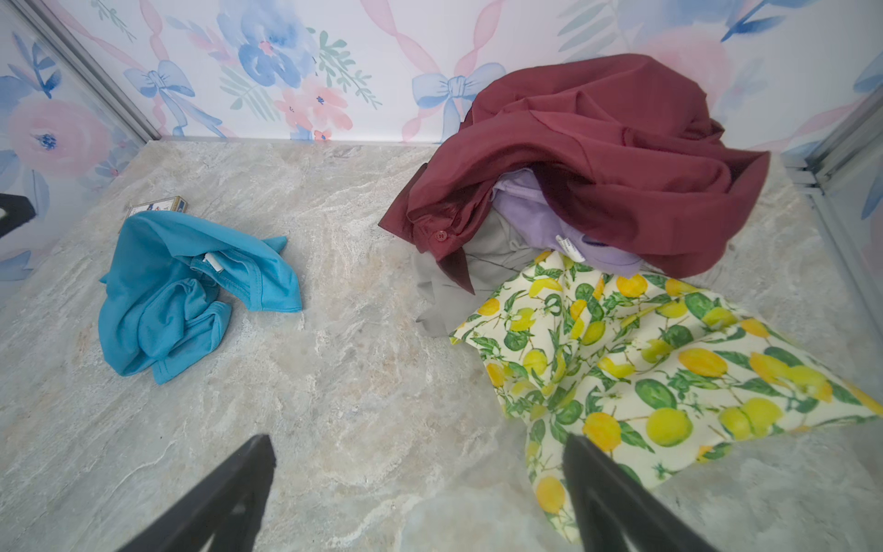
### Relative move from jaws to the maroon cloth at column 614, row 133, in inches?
7.2 inches to the right / 2.7 inches up / 9.6 inches forward

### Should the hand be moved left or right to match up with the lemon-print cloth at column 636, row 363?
Right

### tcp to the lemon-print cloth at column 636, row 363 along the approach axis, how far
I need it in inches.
4.5 inches

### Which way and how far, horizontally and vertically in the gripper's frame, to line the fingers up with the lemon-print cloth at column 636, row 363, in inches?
6.5 inches to the right / 2.7 inches down

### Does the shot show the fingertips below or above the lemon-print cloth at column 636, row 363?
Below

